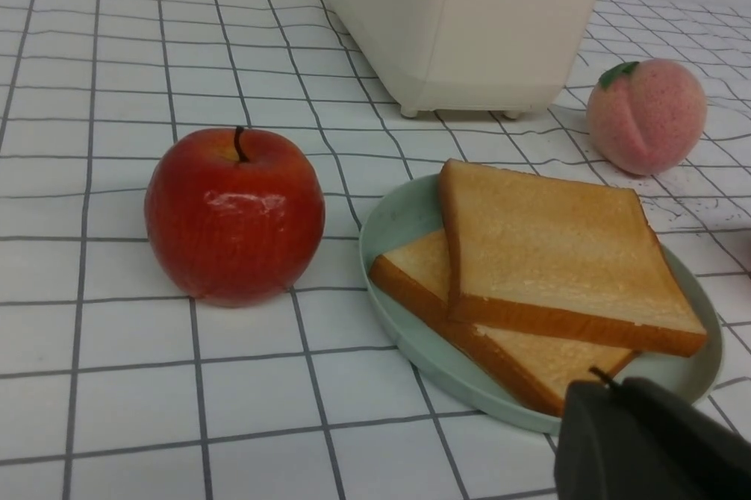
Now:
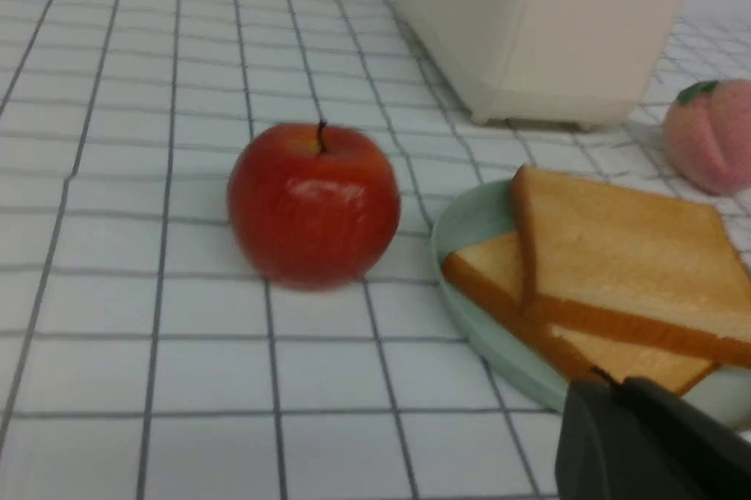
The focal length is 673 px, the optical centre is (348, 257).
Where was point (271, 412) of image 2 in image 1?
[198, 441]
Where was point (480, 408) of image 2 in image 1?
[409, 416]
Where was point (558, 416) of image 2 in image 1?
[485, 418]
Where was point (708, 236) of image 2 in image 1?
[627, 225]
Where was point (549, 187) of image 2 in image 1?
[473, 181]
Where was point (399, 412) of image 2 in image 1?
[329, 428]
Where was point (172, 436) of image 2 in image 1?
[95, 477]
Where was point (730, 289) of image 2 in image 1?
[647, 280]
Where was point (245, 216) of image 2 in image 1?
[163, 236]
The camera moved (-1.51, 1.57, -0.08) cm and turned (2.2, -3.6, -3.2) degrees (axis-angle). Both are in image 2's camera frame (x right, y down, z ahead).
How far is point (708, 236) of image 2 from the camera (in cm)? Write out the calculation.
Same point in image 1: (627, 225)
Lens distortion: small
Corrected for the turn = (627, 225) rotated by (-2.2, 3.6, 3.2) degrees = (678, 268)
Disparity in y = 268 - 236 = 32 px
Pixels from centre = 268 - 257 = 11 px
Depth = (focal length × move down - pixels from centre × move ahead) / disparity = (673 × 1.57 - 11 × (-0.08)) / 32 = (1056.61 - (-0.88)) / 32 = 1057.49 / 32 = 33.0 cm
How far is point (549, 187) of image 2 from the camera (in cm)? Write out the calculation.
Same point in image 1: (473, 181)
Lens distortion: small
Corrected for the turn = (473, 181) rotated by (-2.2, 3.6, 3.2) degrees = (520, 215)
Disparity in x = 520 - 549 = -29 px
Pixels from centre = 520 - 348 = 172 px
Depth = (focal length × move right - pixels from centre × move ahead) / disparity = (673 × (-1.51) - 172 × (-0.08)) / (-29) = (-1016.23 - (-13.76)) / (-29) = -1002.47 / (-29) = 34.6 cm
